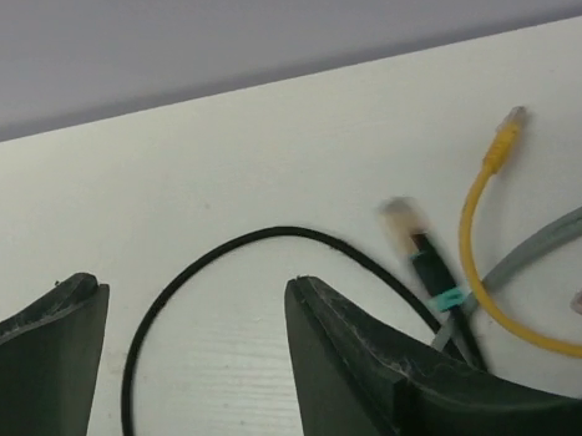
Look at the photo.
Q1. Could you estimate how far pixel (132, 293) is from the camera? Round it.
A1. 16 in.

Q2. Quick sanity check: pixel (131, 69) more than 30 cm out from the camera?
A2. Yes.

